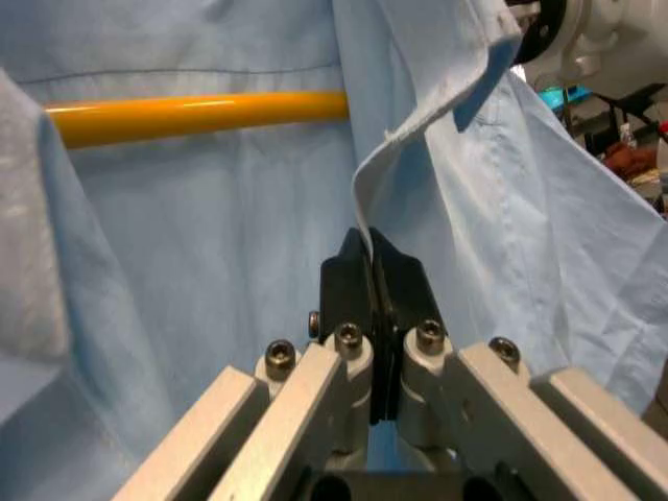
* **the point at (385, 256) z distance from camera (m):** 0.125
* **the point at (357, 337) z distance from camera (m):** 0.093
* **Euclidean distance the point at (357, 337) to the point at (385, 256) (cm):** 3.9
